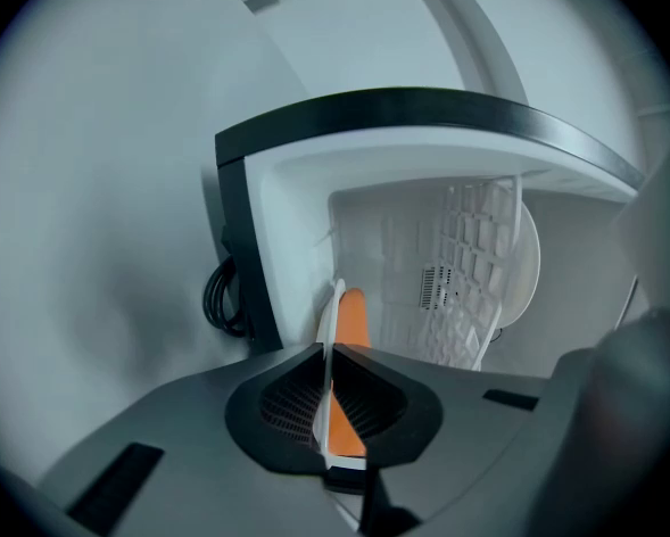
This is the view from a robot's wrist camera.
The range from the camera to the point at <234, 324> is 130 mm.
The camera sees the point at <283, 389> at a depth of 61 mm.
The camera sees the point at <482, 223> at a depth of 133 mm.
